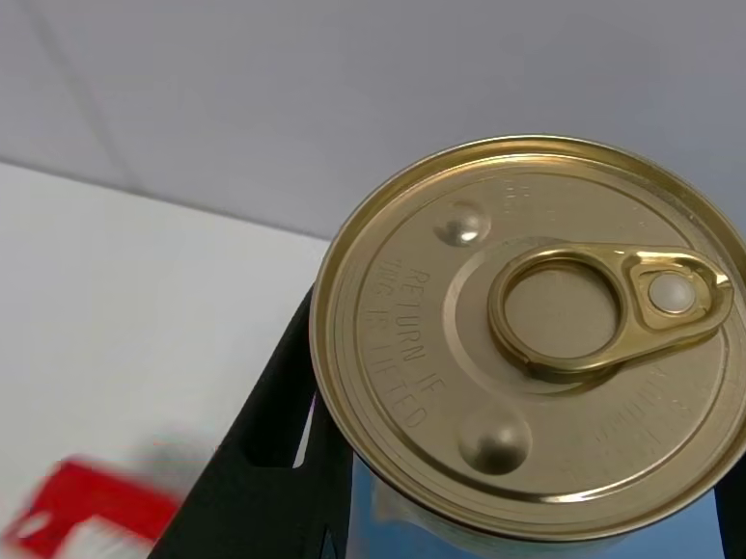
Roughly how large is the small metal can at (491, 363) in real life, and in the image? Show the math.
Real size ≈ 6.6 cm
Opposite edges: (345, 437), (740, 240)
Size in pixels = √((740 − 345)² + (437 − 240)²) = 441 px
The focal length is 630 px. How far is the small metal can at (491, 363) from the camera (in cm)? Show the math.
Depth = focal length × real size / size in pixels = 630 × 6.6 / 441 = 9.4 cm
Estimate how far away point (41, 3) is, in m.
0.297
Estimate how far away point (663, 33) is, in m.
0.217
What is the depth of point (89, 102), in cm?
34.6
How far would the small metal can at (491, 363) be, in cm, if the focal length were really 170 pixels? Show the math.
Depth = focal length × real size / size in pixels = 170 × 6.6 / 441 = 2.5 cm
